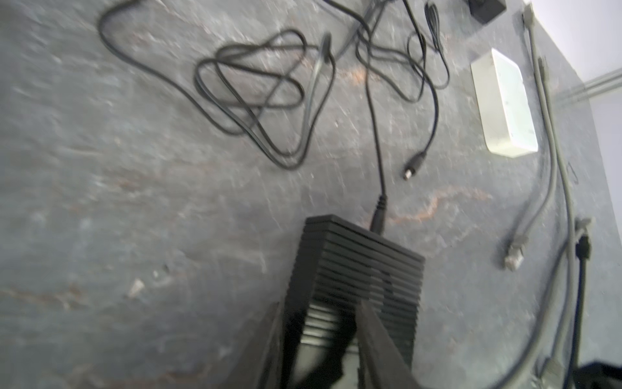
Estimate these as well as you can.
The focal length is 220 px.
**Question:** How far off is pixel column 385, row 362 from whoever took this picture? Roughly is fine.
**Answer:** 7cm

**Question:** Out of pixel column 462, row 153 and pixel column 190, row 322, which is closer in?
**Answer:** pixel column 190, row 322

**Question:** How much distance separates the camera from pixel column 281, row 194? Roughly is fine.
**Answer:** 12cm

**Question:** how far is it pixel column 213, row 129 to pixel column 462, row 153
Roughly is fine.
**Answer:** 22cm

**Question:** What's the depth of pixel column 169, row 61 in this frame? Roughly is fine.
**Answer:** 10cm

